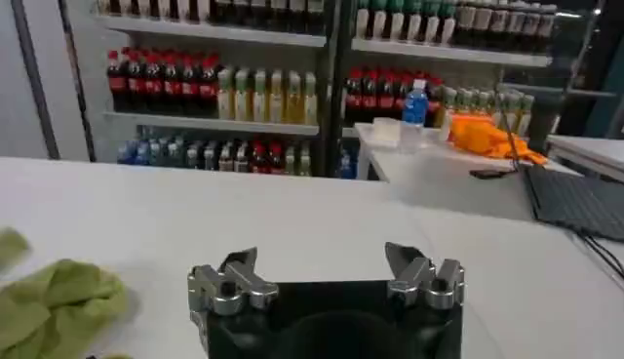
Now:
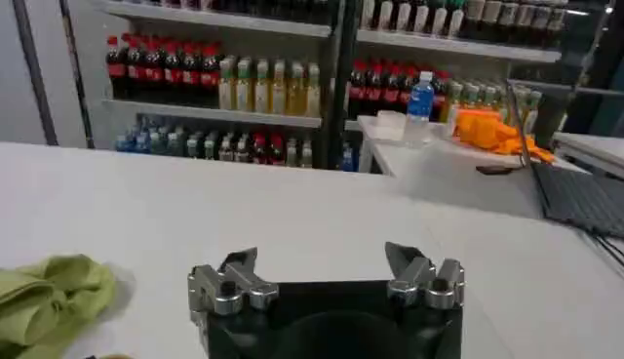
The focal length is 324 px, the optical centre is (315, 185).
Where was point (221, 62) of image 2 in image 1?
[220, 74]
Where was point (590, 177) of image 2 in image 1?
[581, 179]
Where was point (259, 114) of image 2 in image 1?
[258, 123]
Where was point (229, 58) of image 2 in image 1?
[227, 69]
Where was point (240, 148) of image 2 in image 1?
[239, 157]
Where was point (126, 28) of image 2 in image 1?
[126, 42]
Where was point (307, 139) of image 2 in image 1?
[305, 146]
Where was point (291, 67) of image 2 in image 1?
[288, 77]
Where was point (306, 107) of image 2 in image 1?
[304, 116]
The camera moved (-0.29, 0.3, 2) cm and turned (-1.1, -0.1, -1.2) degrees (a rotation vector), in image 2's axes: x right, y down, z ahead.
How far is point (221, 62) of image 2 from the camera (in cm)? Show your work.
Same point in image 1: (220, 74)
Lens distortion: small
Without the rotation = (220, 74) rotated by (1.1, 0.1, 1.2) degrees = (222, 65)
Shift in y = 65 - 62 = 3 px, too small to triangulate
Estimated depth: about 129.2 cm
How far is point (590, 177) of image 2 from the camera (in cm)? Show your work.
Same point in image 1: (581, 179)
Lens distortion: small
Without the rotation = (581, 179) rotated by (1.1, 0.1, 1.2) degrees = (582, 178)
Shift in x = 582 - 590 = -8 px, too small to triangulate
Estimated depth: about 79.2 cm
